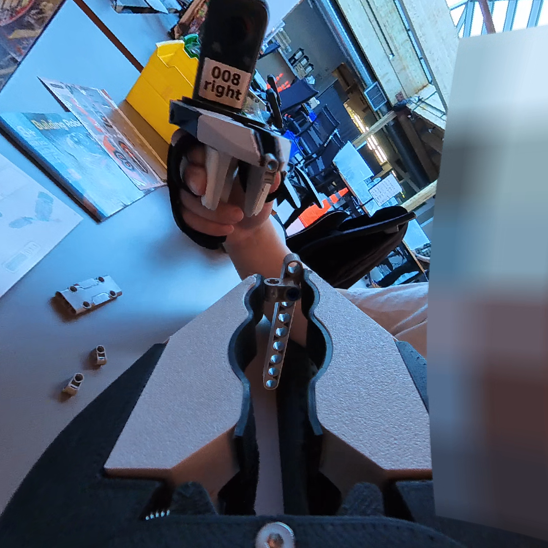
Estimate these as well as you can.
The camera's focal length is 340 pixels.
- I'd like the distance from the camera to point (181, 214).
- 0.296 m.
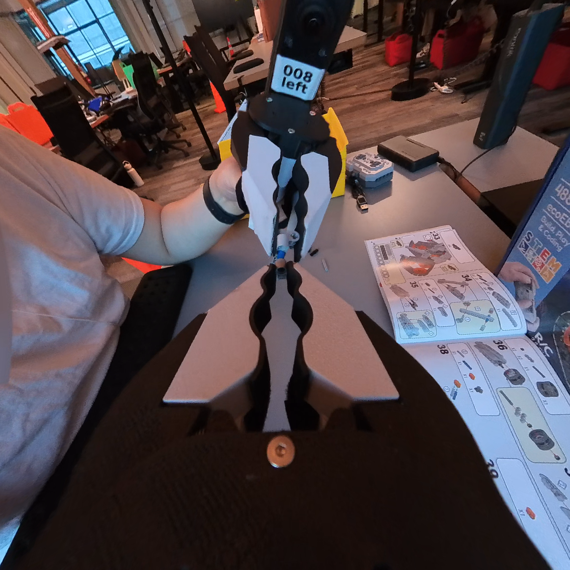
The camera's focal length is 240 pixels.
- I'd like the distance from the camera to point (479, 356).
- 0.240 m.
